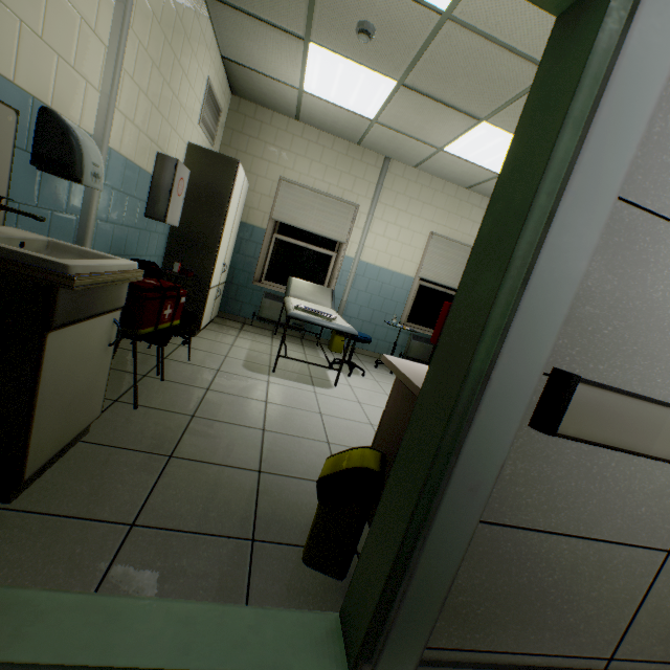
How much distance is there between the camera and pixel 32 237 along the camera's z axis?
4.93ft

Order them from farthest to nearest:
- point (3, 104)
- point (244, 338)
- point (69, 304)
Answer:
point (244, 338), point (3, 104), point (69, 304)

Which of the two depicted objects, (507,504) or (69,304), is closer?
(507,504)

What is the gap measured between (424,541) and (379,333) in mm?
5247

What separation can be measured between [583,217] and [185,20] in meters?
3.72

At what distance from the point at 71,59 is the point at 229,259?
3221 millimetres

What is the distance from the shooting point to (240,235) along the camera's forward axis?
213 inches

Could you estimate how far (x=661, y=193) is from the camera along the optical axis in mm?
879

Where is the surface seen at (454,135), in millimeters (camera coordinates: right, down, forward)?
(1487, -2474, 4156)

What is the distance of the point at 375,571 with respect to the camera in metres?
1.08

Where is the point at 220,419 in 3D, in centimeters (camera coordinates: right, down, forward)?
(-83, 61, 242)

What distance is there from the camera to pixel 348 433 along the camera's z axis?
2.81 metres

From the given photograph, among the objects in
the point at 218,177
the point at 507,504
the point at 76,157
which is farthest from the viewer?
the point at 218,177

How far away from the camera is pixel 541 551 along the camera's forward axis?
1.09 m

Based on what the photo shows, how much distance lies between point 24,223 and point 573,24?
239 cm

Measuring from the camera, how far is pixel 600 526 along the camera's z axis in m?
1.11

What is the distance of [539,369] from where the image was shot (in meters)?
0.90

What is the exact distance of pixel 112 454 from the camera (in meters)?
1.75

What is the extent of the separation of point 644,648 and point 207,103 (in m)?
5.51

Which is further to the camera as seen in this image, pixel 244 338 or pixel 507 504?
pixel 244 338

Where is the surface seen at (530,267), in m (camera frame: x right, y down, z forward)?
(0.49, -0.17, 0.85)

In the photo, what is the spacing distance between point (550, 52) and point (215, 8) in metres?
3.72

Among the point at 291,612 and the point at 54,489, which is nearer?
the point at 291,612
